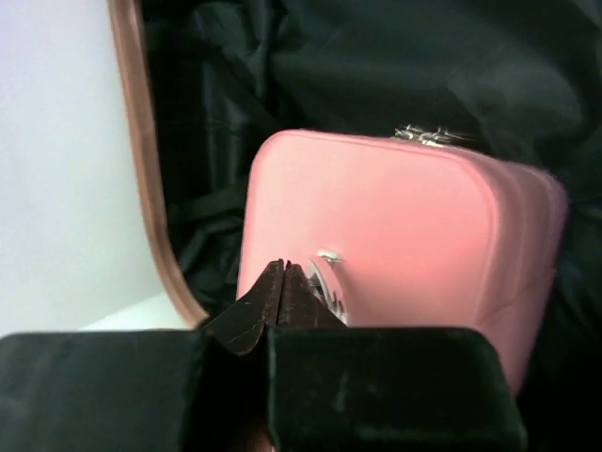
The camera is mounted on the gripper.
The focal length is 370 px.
i need the depth for the small metal fitting at column 326, row 255
16.5 cm.
As seen in the photo, which lies farther from the camera: the spot at column 302, row 403 or the spot at column 266, row 111?
The spot at column 266, row 111.
Give me the depth of the spot at column 222, row 64.
36.1 cm.
